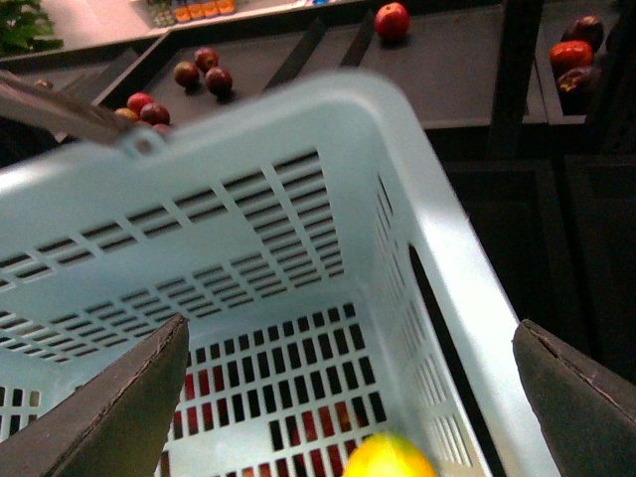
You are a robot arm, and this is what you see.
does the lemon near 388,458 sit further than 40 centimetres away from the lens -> no
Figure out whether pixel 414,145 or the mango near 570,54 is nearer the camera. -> pixel 414,145
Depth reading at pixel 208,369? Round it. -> 35 centimetres
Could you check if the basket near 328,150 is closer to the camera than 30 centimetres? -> yes
